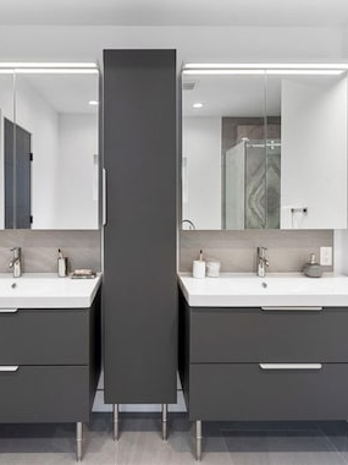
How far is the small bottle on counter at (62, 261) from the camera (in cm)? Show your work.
Edge pixels: (60, 248), (60, 277)
Physical size ≈ 17.8 cm
Size in pixels = 277 - 248 = 29 px
Focal length ≈ 350 px
Distance from the camera = focal length * physical size / size in pixels = 350 * 17.8 / 29 = 214.8 cm
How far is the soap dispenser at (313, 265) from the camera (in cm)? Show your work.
Edge pixels: (313, 253), (313, 278)
Physical size ≈ 15.1 cm
Size in pixels = 278 - 253 = 25 px
Distance from the camera = focal length * physical size / size in pixels = 350 * 15.1 / 25 = 211.4 cm
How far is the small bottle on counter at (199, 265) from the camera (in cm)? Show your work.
Edge pixels: (200, 249), (200, 278)
Physical size ≈ 17.2 cm
Size in pixels = 278 - 249 = 29 px
Distance from the camera = focal length * physical size / size in pixels = 350 * 17.2 / 29 = 207.6 cm
